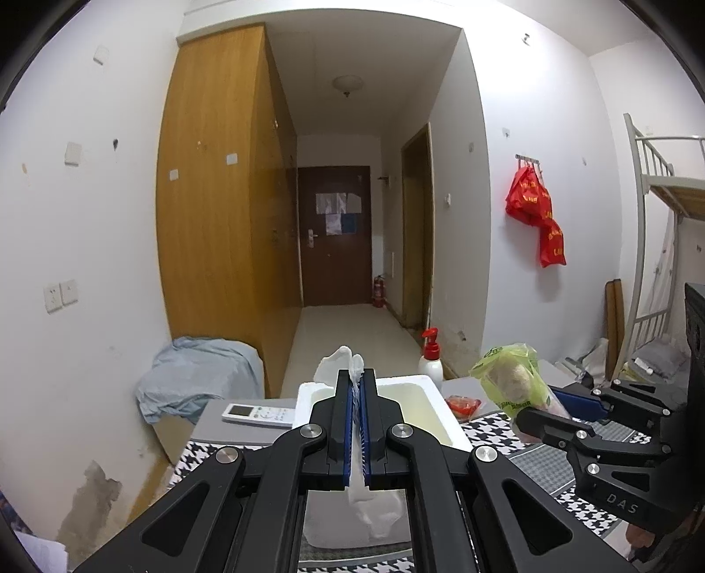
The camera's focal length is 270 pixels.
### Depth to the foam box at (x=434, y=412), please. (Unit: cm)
Roughly 28.5cm.

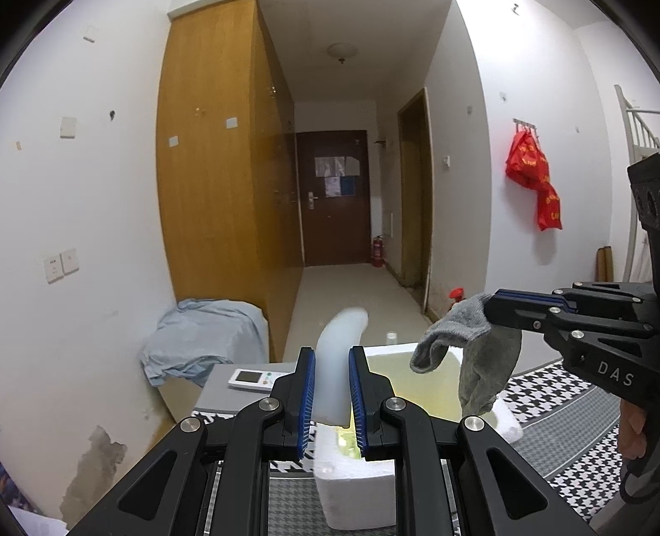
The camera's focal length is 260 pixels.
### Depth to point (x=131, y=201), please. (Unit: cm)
Roughly 96.3cm.

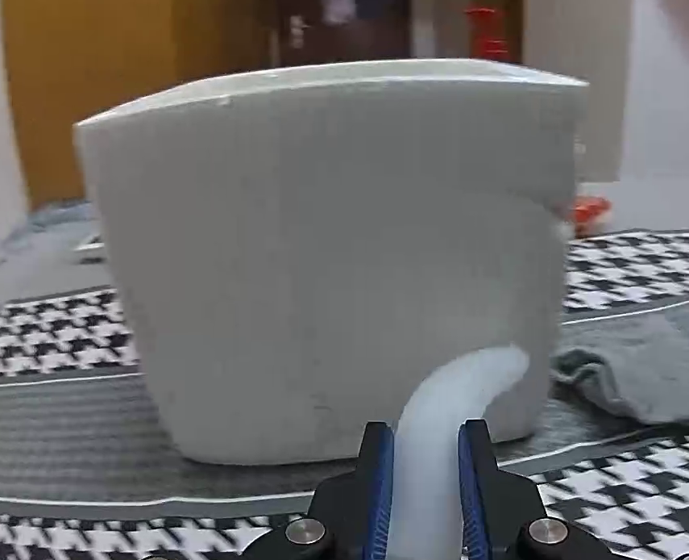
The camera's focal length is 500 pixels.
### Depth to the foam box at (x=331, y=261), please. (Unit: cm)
Roughly 16.8cm.

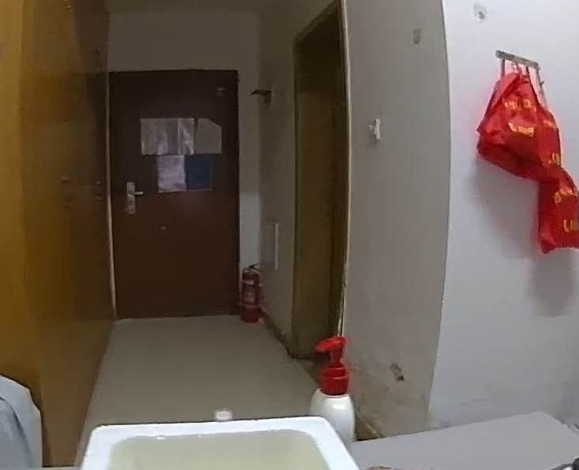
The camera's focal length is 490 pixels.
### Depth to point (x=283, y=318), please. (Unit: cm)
Roughly 328.6cm.

